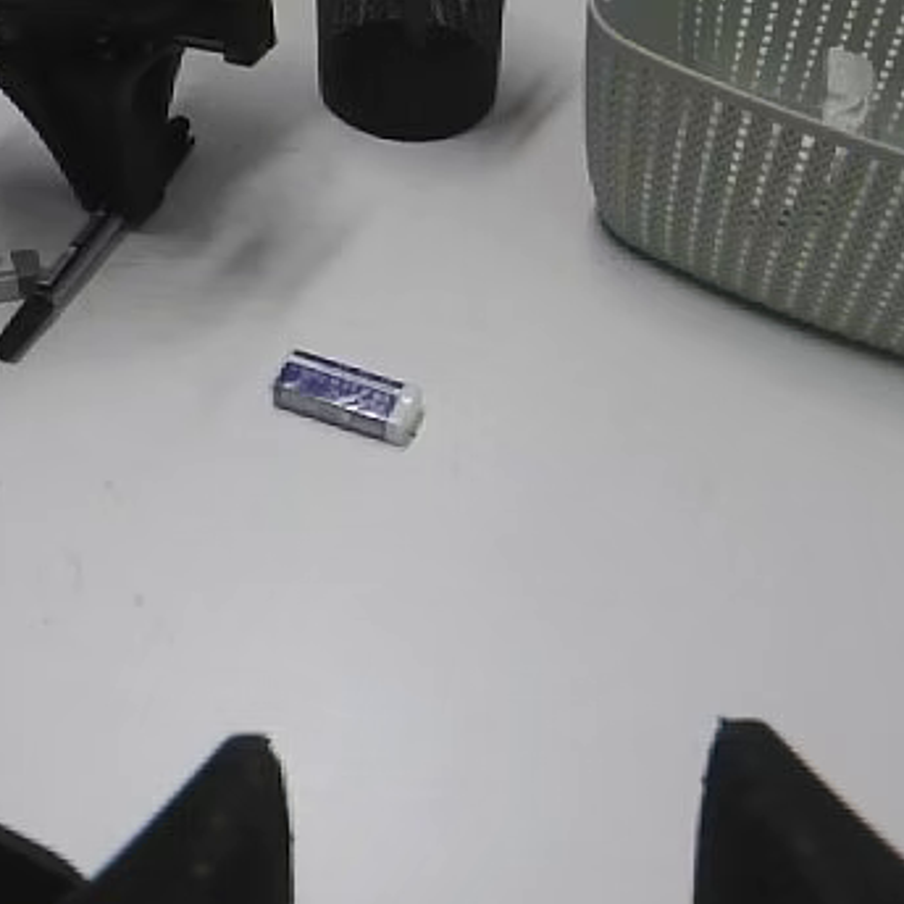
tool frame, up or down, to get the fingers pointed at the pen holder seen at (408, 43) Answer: up
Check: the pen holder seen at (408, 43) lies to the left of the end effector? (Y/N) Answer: Y
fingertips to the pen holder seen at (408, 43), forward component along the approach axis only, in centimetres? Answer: 44.6
